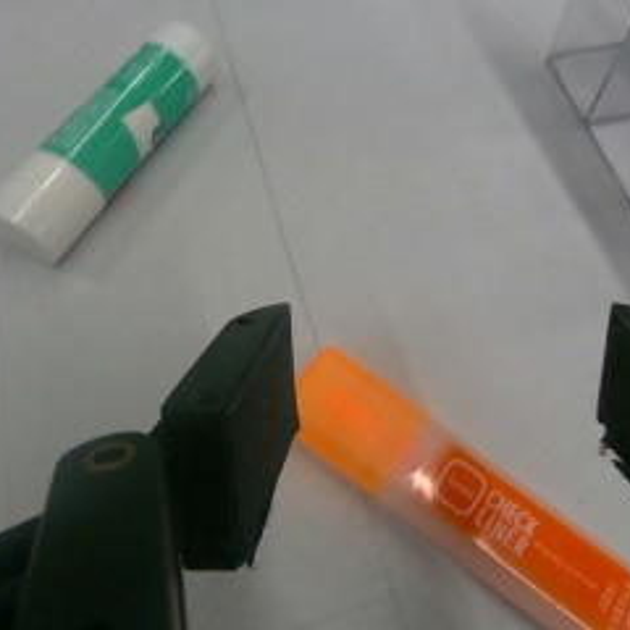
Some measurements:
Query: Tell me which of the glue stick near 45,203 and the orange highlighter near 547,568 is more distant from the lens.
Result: the glue stick
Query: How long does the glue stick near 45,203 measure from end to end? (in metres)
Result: 0.096 metres
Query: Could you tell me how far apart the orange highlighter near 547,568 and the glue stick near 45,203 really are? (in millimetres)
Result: 175 millimetres
